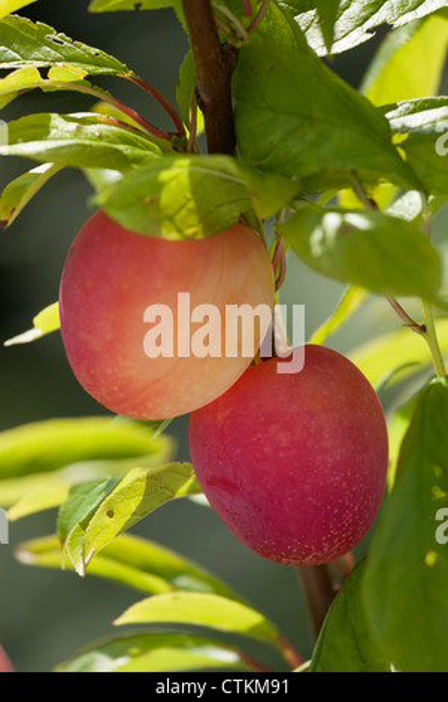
<question>From this vantage point, how far off is the pink blushed plum at (294, 457)?
1) 0.148 meters
2) 0.253 meters
3) 0.086 meters
4) 0.050 meters</question>
<answer>2</answer>
<question>Determine the physical width of the pink blushed plum at (294, 457).
1) 0.359 meters
2) 0.174 meters
3) 0.041 meters
4) 0.084 meters</question>
<answer>3</answer>
